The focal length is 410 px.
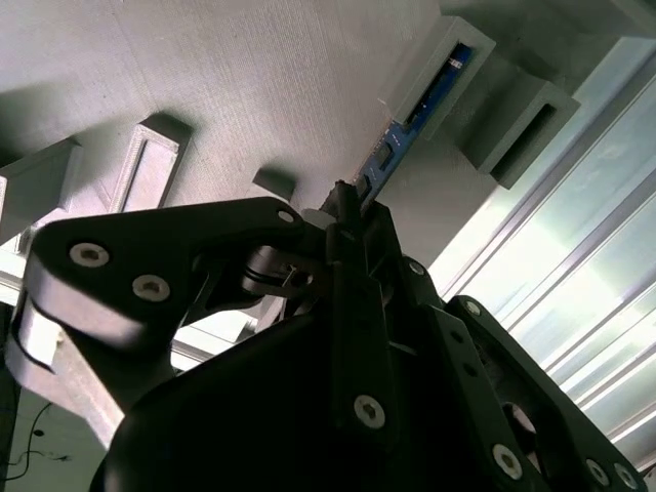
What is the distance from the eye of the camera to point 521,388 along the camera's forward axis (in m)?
0.099

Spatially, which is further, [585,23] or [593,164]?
[593,164]

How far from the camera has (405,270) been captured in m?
0.124

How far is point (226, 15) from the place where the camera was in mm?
141

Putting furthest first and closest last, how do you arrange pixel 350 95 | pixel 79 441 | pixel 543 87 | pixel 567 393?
pixel 79 441
pixel 567 393
pixel 350 95
pixel 543 87

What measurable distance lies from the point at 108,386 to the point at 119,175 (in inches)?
5.16

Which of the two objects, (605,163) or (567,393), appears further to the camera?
(567,393)

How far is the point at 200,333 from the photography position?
0.227 meters

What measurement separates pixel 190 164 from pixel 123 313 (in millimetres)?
114

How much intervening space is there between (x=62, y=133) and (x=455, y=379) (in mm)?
174

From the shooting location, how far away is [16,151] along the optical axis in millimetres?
170

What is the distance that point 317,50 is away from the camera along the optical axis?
14.6 centimetres

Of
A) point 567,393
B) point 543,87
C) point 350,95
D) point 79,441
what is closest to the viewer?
point 543,87

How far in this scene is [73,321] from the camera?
70mm

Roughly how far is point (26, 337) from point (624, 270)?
0.234 metres

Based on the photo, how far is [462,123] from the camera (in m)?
0.157

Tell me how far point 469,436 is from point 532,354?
18.2 centimetres

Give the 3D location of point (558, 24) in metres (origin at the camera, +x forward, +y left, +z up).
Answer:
(0.140, -0.081, 0.076)

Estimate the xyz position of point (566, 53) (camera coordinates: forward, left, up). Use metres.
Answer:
(0.145, -0.087, 0.068)

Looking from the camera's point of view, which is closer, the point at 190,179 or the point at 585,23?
the point at 585,23

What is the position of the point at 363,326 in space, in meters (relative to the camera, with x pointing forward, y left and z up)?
(0.084, -0.008, -0.017)

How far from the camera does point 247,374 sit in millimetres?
72

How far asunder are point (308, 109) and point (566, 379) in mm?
211
